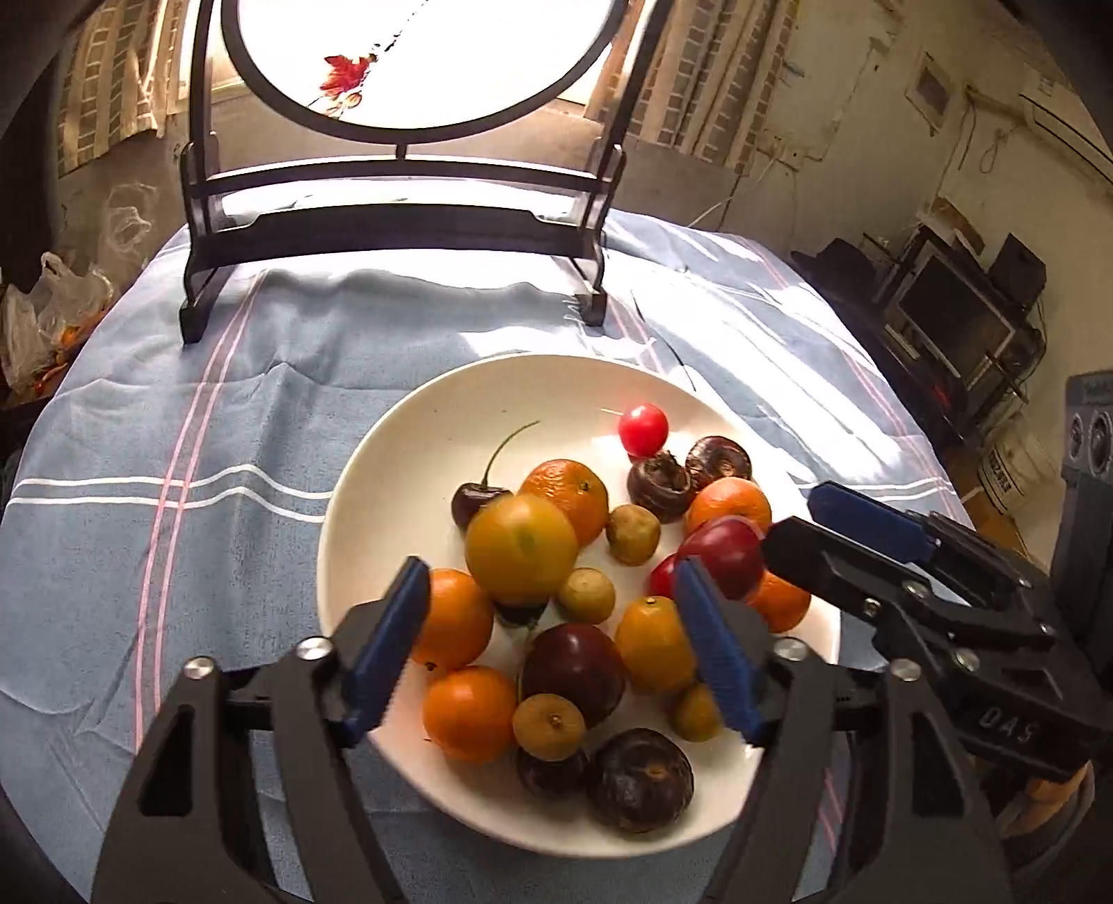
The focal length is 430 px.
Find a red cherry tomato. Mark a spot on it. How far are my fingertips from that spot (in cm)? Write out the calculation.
Where the fingertips would meet: pixel (551, 568), depth ~ 13.1 cm
Red cherry tomato: pixel (643, 428), depth ~ 23.6 cm
Ahead = object depth - fingertip depth = 23.6 - 13.1 = 10.5 cm
Right of the fingertips ~ 5.2 cm
Down from the fingertips ~ -5.0 cm
Distance = sqrt(ahead**2 + right**2 + down**2) = sqrt(10.5**2 + 5.2**2 + (-5.0)**2) = 12.7 cm
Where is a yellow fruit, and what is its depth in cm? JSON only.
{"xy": [651, 638], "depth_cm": 15.3}
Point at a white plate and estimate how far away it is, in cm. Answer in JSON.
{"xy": [388, 510], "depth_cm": 18.1}
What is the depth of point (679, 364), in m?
0.332
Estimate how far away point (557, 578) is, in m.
0.153
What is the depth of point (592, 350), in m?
0.329
